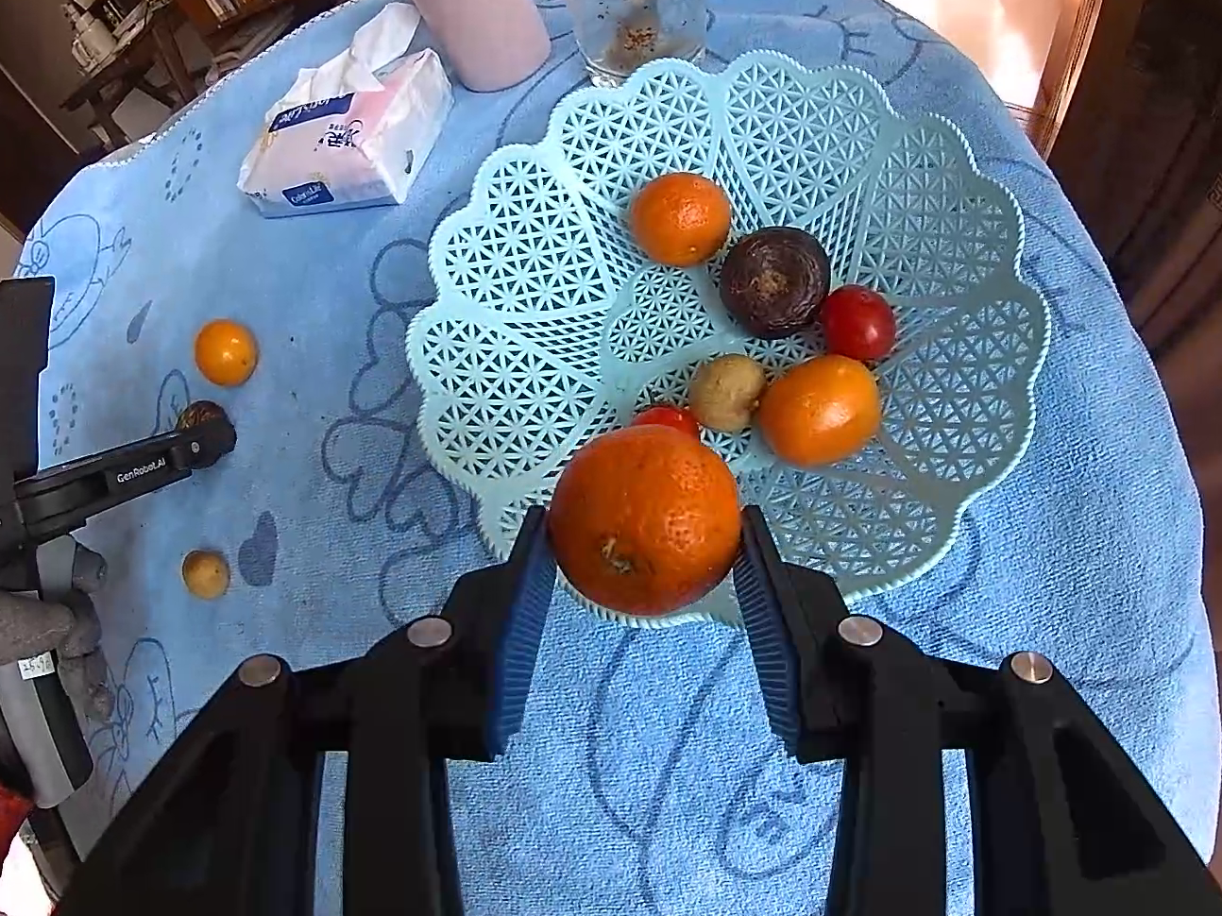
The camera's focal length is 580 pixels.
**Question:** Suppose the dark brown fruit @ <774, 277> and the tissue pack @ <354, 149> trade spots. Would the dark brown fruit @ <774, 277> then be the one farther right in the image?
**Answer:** no

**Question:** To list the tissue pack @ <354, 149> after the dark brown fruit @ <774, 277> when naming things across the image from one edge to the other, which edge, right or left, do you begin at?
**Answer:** right

